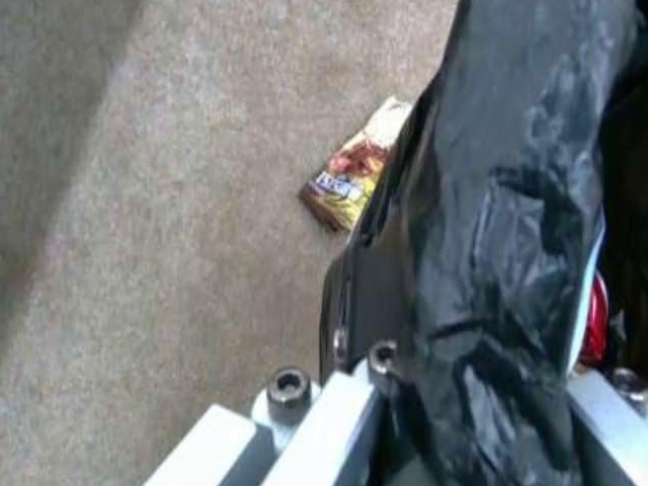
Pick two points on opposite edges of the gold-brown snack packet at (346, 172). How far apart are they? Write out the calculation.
Actual size ≈ 16.6 cm
Edge pixels: (320, 221), (388, 98)
Size in pixels = sqrt((388 - 320)^2 + (221 - 98)^2) = 141 px
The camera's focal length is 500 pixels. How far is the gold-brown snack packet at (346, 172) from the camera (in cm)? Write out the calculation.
Distance = focal length * actual size / size in pixels = 500 * 16.6 / 141 = 58.9 cm
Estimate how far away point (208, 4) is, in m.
0.62
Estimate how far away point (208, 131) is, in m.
0.57
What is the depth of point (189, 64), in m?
0.59
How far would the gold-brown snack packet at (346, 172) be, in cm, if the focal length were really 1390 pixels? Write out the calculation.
Distance = focal length * actual size / size in pixels = 1390 * 16.6 / 141 = 163.6 cm
